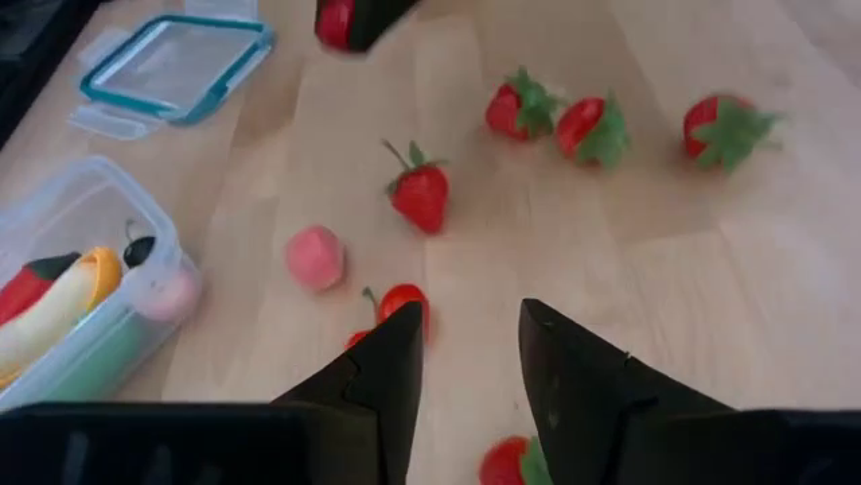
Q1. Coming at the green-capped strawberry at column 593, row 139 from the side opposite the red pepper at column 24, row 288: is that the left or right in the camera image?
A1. right

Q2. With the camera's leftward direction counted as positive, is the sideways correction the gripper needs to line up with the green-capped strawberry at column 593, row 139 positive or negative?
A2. negative

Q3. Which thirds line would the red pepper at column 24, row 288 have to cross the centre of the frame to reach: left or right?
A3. right

